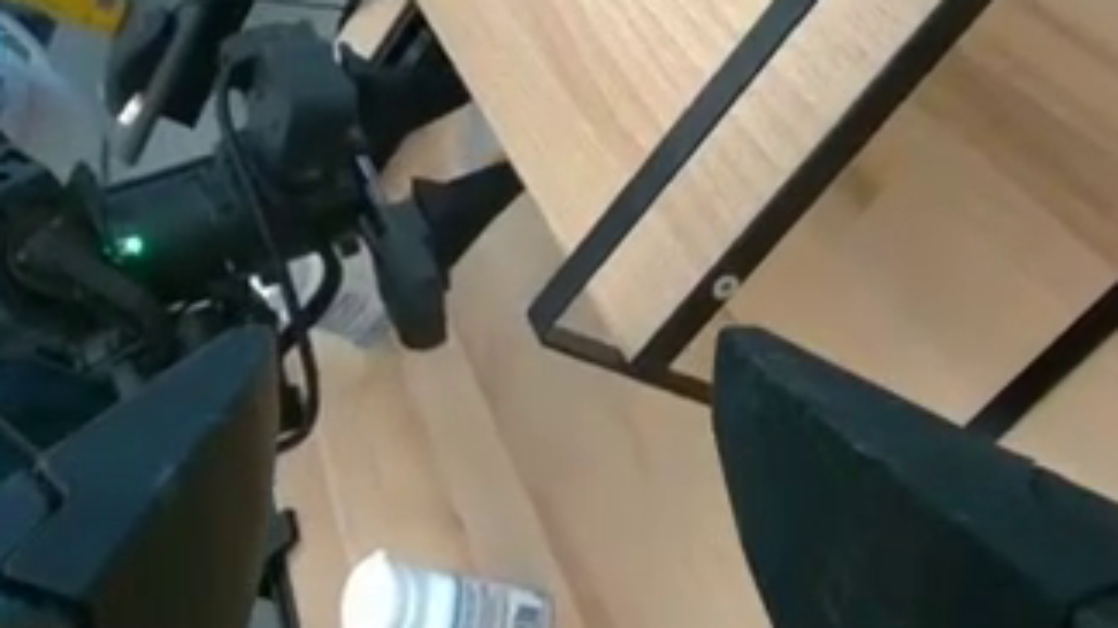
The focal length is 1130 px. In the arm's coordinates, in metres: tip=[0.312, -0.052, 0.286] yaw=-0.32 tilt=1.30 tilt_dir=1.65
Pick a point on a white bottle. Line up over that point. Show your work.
White bottle: at (422, 615)
Spot straight below the gripper: right of the image
Error right in the image ~ -0.307 m
Error up in the image ~ 0.115 m
Image right, in the arm's axes = (cos(yaw), sin(yaw)) = (cos(-0.32), sin(-0.32)) = (0.949, -0.315)
Image up, in the arm's axes = (-sin(yaw), cos(yaw)) = (0.315, 0.949)
Move = error right * image right + error up * image up = -0.307 * (0.949, -0.315) + 0.115 * (0.315, 0.949) = (-0.255, 0.206) m
Goal = tip + move = (0.312, -0.052) + (-0.255, 0.206) = (0.057, 0.154) m
Distance to move = sqrt((-0.255)**2 + 0.206**2) = 0.328 m
Lined up to begin with (within 0.02 m)? 0.328 >= 0.02, so no
